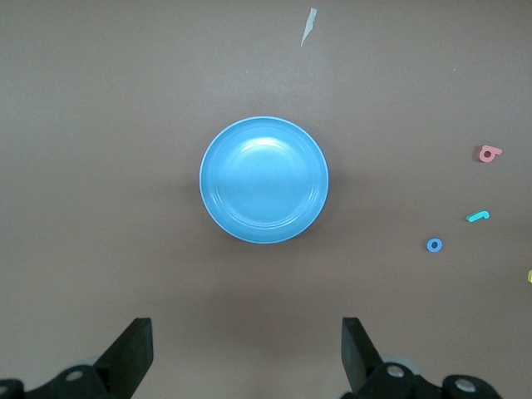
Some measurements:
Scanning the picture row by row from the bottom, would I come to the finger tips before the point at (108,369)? no
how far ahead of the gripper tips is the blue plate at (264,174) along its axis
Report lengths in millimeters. 355 millimeters
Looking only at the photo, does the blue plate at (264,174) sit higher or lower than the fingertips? higher
